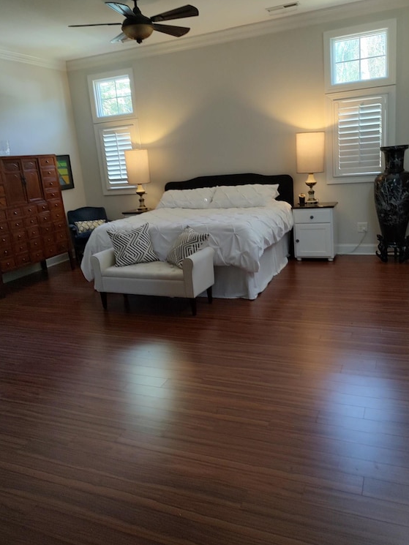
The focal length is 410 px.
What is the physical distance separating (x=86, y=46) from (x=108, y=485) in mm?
5699

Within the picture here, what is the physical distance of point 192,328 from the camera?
11.7 ft

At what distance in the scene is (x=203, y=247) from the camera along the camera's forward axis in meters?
3.91

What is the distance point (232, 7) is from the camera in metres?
4.54

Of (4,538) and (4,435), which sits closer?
(4,538)

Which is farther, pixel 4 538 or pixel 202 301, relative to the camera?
pixel 202 301

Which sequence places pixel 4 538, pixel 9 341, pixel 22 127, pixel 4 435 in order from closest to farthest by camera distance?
1. pixel 4 538
2. pixel 4 435
3. pixel 9 341
4. pixel 22 127

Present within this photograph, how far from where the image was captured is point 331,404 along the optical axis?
2315 millimetres

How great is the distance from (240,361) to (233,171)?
3.66m

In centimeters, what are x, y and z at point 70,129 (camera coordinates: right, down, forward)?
(-222, -238, 667)

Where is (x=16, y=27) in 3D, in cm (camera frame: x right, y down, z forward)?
(-218, -284, 464)

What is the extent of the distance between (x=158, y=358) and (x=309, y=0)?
429 cm

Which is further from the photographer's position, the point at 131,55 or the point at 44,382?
the point at 131,55

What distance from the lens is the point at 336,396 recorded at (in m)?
2.38

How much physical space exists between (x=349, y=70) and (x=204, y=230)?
9.60 feet

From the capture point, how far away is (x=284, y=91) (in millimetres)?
5353

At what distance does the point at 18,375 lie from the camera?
303cm

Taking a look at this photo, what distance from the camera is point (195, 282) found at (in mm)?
3693

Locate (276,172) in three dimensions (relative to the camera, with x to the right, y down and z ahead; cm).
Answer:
(100, -141, 566)

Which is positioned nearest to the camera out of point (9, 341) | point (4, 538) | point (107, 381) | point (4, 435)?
point (4, 538)

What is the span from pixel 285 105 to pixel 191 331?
355cm

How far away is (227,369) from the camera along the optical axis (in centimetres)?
280

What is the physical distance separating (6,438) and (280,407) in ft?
5.05
